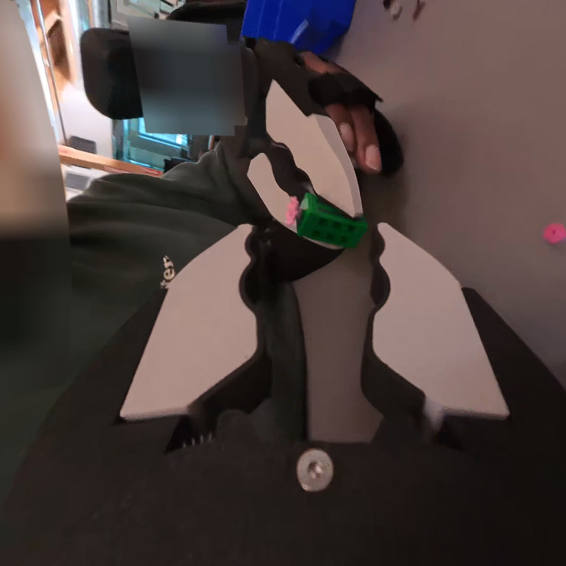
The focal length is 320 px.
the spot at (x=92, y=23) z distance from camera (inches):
183.9
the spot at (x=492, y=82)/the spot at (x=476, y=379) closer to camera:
spot at (x=476, y=379)
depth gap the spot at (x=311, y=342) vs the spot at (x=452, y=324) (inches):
9.5
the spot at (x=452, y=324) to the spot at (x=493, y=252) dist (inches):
3.5
